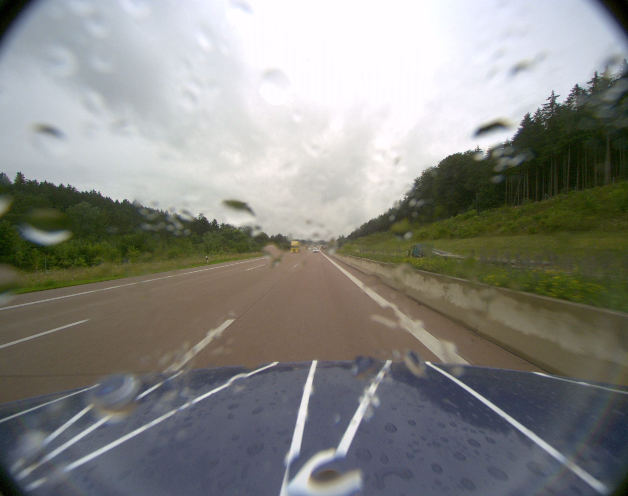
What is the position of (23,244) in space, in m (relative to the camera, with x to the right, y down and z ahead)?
(-31.77, -0.68, 24.03)

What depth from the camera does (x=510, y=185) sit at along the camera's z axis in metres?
60.6

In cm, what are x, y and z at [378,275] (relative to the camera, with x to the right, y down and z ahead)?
(293, 113, 1016)

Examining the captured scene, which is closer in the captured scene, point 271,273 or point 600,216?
point 271,273

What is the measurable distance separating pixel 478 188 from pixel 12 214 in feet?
444

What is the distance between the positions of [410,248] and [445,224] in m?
17.4

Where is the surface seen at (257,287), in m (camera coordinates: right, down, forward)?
(-2.55, 1.64, 9.70)

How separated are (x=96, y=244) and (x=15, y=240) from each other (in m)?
13.1

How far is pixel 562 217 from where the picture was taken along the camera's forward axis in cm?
2816

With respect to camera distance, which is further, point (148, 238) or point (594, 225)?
point (148, 238)

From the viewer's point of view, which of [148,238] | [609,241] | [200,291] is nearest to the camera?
[200,291]

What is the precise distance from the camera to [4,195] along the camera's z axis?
6005 cm

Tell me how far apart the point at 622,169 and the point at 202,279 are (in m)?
70.3

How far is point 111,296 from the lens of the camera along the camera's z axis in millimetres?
8645

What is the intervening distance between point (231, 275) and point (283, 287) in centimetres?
693

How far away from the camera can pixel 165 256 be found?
41551 millimetres

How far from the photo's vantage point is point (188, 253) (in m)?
47.6

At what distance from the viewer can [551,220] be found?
96.7 feet

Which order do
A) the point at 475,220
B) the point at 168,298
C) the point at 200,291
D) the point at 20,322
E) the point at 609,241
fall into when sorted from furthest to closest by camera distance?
the point at 475,220
the point at 609,241
the point at 200,291
the point at 168,298
the point at 20,322

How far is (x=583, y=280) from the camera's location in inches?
130

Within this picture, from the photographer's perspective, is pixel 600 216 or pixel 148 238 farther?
pixel 148 238

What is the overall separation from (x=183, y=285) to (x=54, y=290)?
5551 mm

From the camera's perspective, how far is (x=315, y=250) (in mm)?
72053
